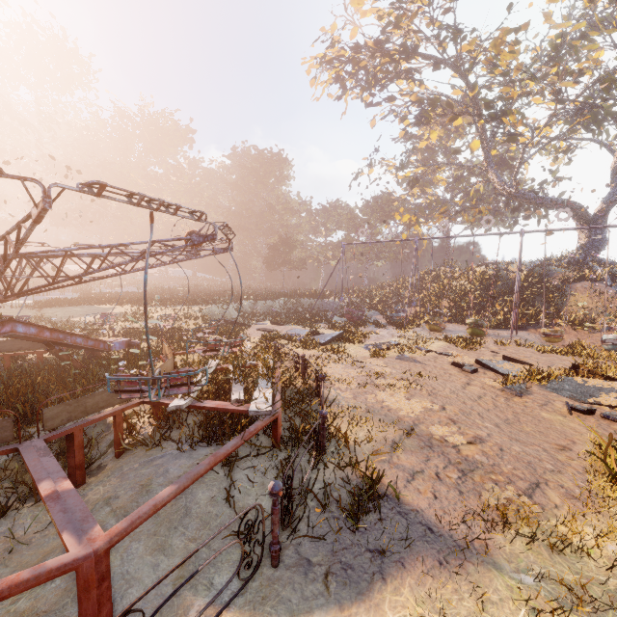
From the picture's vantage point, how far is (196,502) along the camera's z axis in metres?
4.30

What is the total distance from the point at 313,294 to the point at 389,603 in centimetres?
3249

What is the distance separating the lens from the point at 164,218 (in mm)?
69062

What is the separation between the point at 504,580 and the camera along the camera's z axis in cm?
311

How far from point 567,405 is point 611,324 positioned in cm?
1617

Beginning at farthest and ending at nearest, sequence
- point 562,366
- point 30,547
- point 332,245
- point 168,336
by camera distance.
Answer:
1. point 332,245
2. point 168,336
3. point 562,366
4. point 30,547

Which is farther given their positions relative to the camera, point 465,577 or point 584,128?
point 584,128

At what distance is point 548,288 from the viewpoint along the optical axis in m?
22.9

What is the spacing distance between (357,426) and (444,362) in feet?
25.5

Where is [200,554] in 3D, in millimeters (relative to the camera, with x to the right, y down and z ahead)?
(-1265, 2874, 3600)

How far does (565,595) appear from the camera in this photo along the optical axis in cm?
287

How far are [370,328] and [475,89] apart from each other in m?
22.5

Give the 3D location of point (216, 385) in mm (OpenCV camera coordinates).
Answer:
(-2485, 2069, 8328)

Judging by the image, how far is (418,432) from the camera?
6.15 metres

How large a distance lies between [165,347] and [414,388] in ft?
23.1

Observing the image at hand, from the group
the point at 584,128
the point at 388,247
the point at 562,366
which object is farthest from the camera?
the point at 388,247

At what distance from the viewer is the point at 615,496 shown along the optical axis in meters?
4.57

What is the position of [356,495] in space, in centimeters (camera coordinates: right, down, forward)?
(68, 265, 438)

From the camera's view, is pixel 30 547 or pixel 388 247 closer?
pixel 30 547

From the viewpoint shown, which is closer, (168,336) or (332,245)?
(168,336)

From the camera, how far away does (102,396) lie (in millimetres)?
5191

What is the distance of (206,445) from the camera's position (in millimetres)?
5562

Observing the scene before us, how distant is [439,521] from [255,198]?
64331 millimetres
